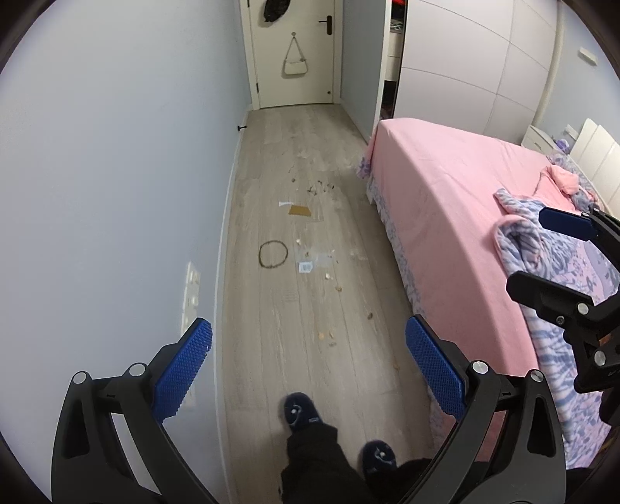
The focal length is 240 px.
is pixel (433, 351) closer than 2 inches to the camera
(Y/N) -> N.
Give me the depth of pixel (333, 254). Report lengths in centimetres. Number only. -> 109.5
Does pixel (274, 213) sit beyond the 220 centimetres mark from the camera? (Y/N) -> N.
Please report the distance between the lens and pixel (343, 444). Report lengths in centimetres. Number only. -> 64.1
